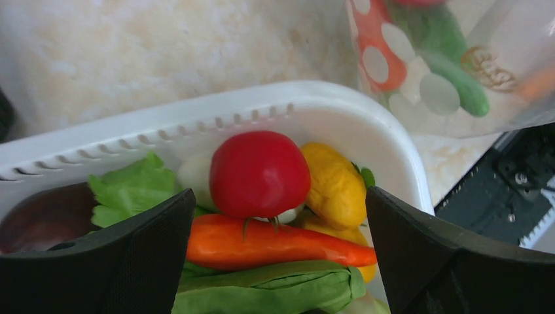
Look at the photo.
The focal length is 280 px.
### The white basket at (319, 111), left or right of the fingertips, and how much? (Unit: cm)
Right 2.5 cm.

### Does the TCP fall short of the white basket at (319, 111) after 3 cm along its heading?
Yes.

